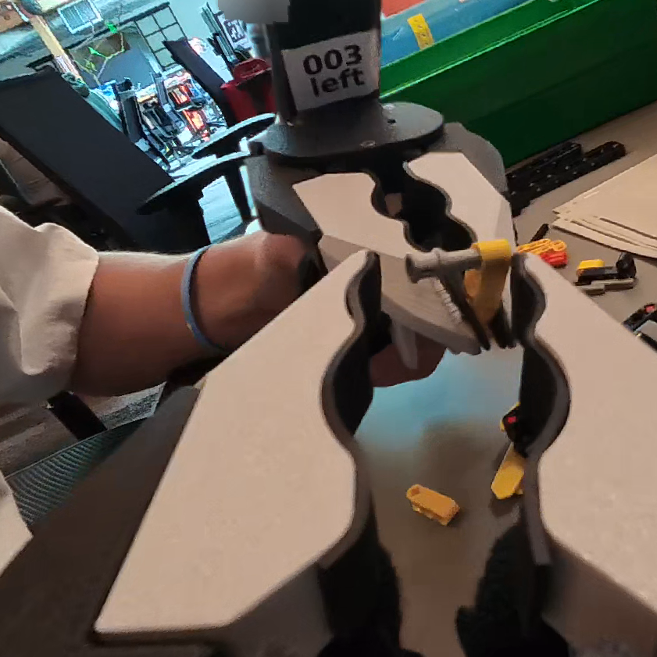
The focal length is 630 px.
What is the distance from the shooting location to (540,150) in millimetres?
548

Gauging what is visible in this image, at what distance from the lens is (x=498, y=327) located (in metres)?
0.158

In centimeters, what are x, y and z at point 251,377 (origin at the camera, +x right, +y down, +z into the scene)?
(-1.0, 0.7, 10.0)

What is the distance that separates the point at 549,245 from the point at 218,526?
1.127 ft

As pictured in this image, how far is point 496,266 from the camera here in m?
0.143

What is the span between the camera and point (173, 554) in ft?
0.246

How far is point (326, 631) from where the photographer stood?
7.6cm

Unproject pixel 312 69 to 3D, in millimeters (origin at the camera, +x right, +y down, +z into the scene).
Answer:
(-2, -105, 259)

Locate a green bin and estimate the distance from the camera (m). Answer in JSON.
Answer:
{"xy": [533, 60], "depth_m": 0.501}

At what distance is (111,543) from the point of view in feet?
0.255

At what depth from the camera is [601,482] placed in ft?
0.238

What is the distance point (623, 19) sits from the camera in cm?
48.4
